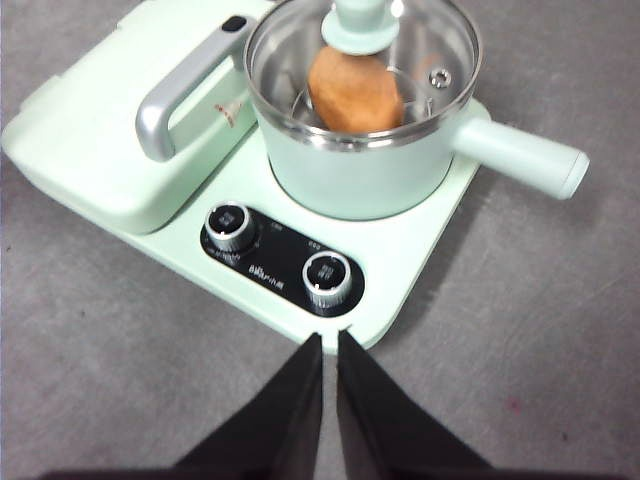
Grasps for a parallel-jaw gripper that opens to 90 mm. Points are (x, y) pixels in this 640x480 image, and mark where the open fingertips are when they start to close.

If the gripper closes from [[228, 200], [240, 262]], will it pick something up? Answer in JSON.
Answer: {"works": true}

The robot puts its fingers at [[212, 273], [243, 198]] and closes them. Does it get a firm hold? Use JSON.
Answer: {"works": false, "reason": "blocked"}

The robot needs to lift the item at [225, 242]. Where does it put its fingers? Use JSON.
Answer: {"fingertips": [[226, 191], [247, 272]]}

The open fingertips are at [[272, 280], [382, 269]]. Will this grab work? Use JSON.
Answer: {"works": true}

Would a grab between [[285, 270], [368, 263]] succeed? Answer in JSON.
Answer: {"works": true}

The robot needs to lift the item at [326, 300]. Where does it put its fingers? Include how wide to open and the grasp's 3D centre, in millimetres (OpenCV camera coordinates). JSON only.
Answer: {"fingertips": [[290, 287], [365, 279]], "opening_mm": 53, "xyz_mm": [0, 32, 316]}

